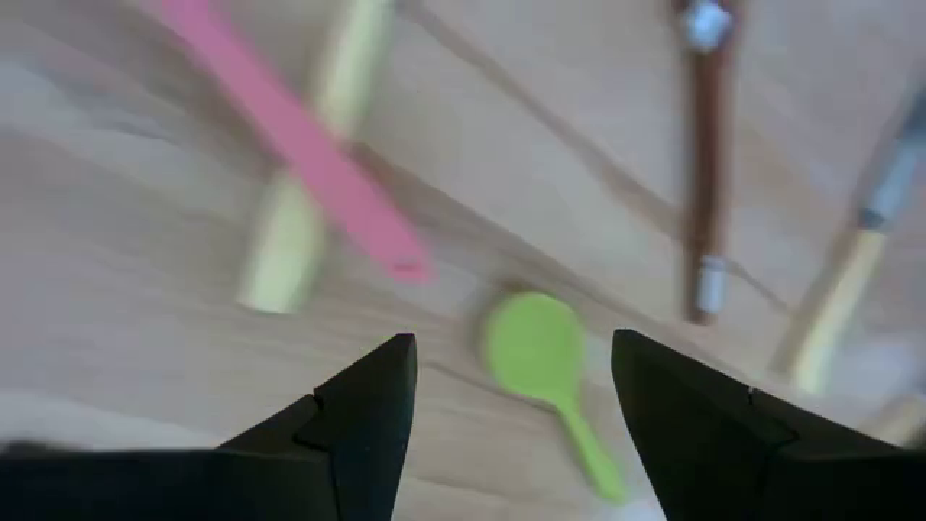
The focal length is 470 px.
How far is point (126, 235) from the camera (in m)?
0.141
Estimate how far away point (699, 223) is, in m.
0.212
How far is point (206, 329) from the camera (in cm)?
16.3
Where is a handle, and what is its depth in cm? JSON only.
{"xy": [831, 316], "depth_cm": 27.5}
